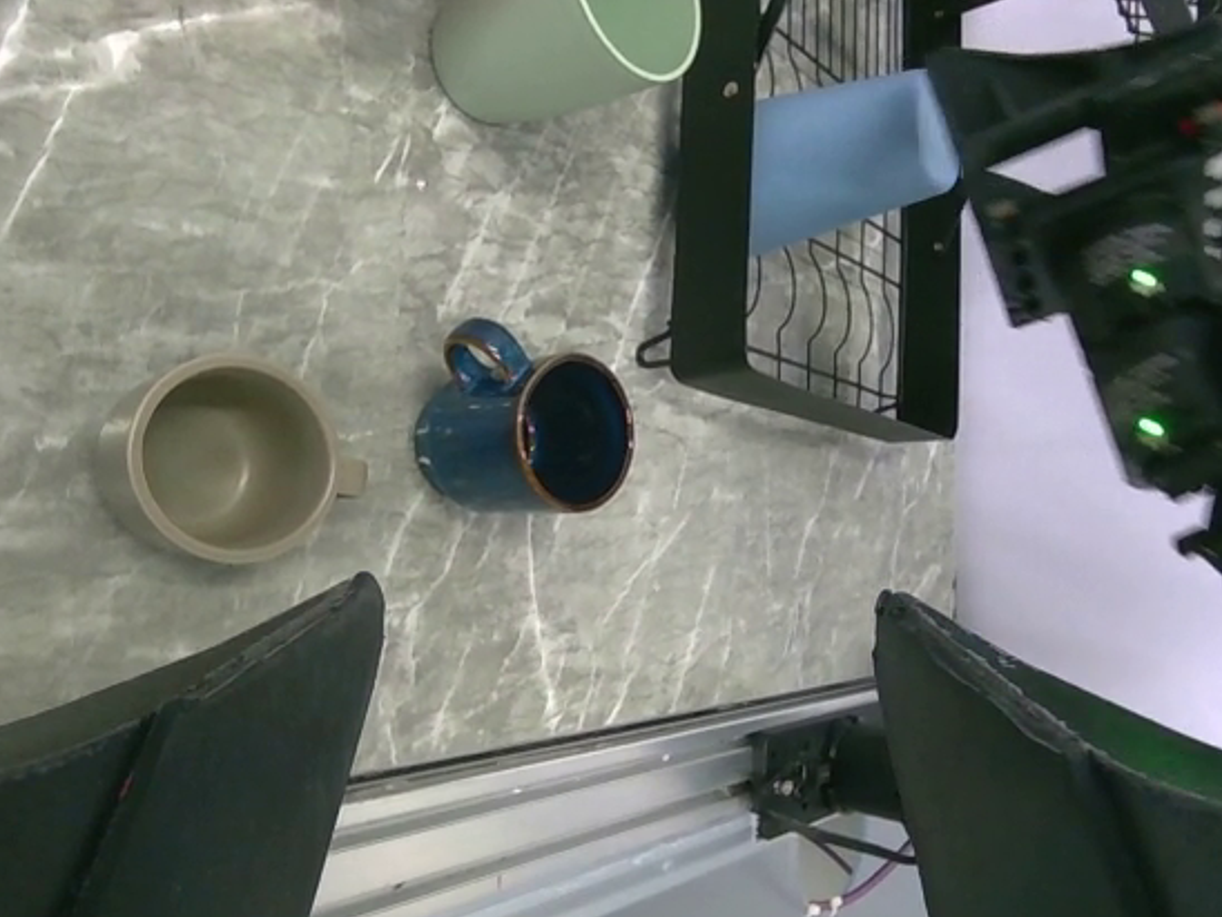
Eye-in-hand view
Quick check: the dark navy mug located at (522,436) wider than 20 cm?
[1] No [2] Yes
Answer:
[1]
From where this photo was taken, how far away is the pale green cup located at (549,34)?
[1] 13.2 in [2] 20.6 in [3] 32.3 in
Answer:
[1]
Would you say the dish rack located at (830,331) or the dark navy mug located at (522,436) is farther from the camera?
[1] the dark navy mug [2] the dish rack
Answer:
[2]
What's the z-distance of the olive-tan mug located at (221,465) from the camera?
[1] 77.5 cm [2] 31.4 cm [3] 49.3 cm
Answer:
[2]
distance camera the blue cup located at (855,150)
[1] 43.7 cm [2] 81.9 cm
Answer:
[1]
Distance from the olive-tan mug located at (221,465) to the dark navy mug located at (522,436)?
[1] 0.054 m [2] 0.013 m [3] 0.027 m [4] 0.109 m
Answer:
[4]
